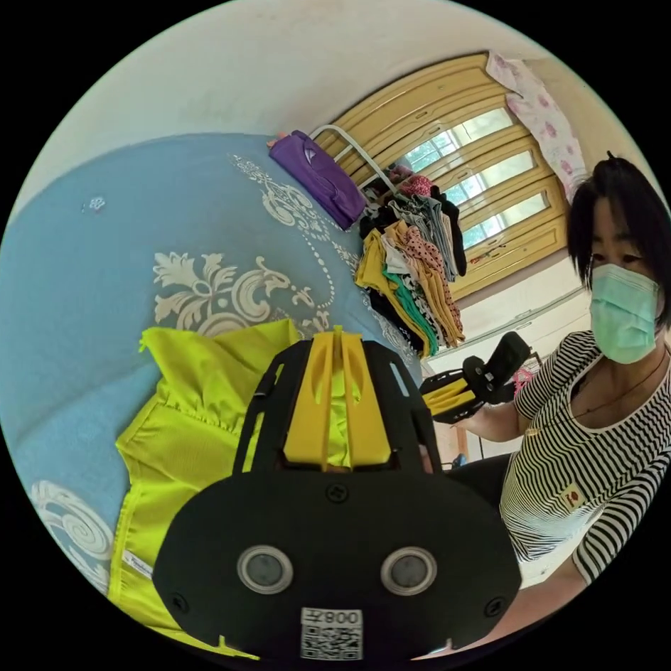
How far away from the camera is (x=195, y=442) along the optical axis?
0.439ft

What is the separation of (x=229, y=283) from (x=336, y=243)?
0.402 m

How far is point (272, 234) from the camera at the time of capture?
35.3 cm

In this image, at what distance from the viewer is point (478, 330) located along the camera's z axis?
204.7 centimetres

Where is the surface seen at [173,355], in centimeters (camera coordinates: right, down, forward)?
(-13.6, 1.6, 13.5)

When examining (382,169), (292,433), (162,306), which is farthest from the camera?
(382,169)

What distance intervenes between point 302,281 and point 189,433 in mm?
309

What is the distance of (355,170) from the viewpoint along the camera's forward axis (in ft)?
3.494

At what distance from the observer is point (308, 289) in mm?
374

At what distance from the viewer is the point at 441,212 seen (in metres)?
0.634

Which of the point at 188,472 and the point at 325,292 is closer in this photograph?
the point at 188,472

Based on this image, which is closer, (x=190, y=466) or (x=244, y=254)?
(x=190, y=466)

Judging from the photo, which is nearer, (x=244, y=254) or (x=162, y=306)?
(x=162, y=306)

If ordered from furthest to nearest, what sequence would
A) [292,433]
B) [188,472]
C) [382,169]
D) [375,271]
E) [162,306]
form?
[382,169], [375,271], [162,306], [188,472], [292,433]

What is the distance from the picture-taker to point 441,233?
684mm

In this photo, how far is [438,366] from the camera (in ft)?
8.699

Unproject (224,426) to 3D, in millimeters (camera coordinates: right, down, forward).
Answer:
(-104, 84, 158)

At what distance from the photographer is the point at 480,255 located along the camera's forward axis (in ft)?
4.628

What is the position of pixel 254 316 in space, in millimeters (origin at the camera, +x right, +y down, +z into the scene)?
(-111, -26, 258)

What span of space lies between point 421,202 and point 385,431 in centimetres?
93.7

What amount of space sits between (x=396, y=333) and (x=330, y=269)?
0.987ft

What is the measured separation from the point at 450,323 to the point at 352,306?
0.340 metres

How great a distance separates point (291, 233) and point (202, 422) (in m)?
0.398
